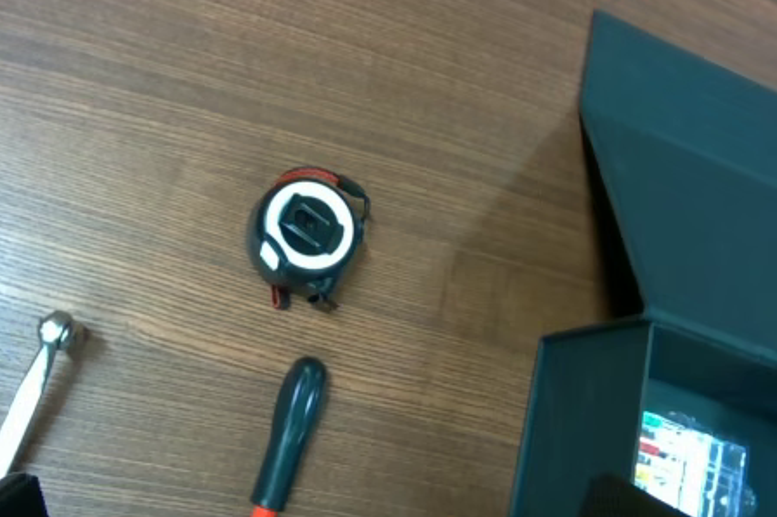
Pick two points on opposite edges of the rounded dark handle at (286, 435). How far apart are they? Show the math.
Actual size ≈ 7.5 cm
Edge pixels: (260, 506), (315, 360)
Size in pixels = √((315 - 260)² + (506 - 360)²) = 156 px
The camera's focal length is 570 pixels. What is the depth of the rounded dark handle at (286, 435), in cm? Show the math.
Distance from the camera = focal length · actual size / size in pixels = 570 · 7.5 / 156 = 27.4 cm
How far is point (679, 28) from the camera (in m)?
0.409
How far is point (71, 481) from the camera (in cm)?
26.5
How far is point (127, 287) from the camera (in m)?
0.287
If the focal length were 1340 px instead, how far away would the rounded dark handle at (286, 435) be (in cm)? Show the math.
Distance from the camera = focal length · actual size / size in pixels = 1340 · 7.5 / 156 = 64.4 cm
